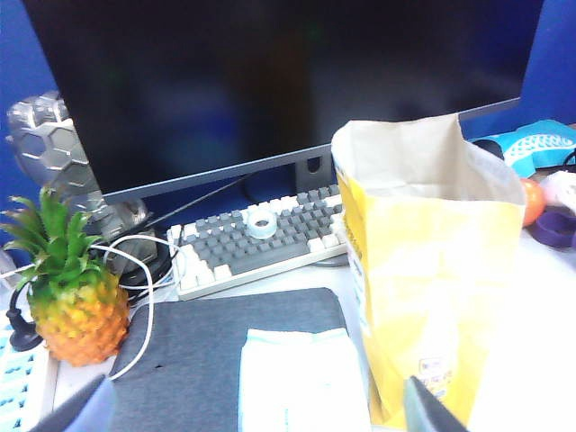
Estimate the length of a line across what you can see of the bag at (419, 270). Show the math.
Actual span ≈ 12.6 cm
Opposite edges: (355, 280), (513, 257)
Span in pixels = √((513 - 355)² + (280 - 257)²) = 160 px
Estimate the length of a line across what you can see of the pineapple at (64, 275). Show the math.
Actual span ≈ 20.7 cm
Opposite edges: (29, 200), (104, 359)
Span in pixels = √((104 - 29)² + (359 - 200)²) = 176 px
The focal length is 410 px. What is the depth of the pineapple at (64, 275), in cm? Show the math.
Depth = focal length · actual span / span in pixels = 410 · 20.7 / 176 = 48.2 cm
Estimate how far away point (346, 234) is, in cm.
37.6
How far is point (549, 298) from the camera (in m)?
0.541
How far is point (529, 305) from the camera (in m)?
0.533
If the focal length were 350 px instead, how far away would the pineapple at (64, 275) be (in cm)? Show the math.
Depth = focal length · actual span / span in pixels = 350 · 20.7 / 176 = 41.2 cm
